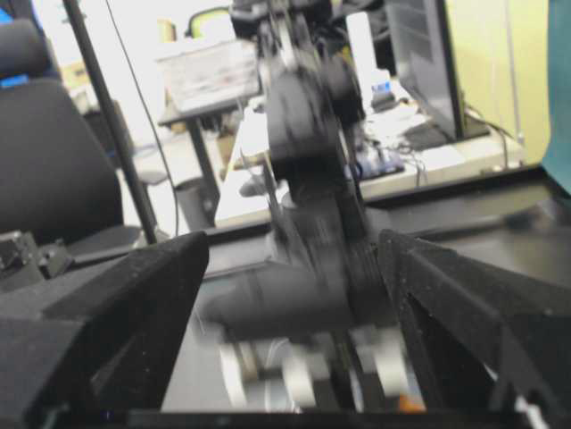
the surface at (331,180) camera range: 33.9 cm
the surface at (117,282) z distance from camera: 10.3 cm
nearer of the surface at (227,316) and the surface at (18,383): the surface at (18,383)
the surface at (180,330) distance from viewpoint: 13.2 cm
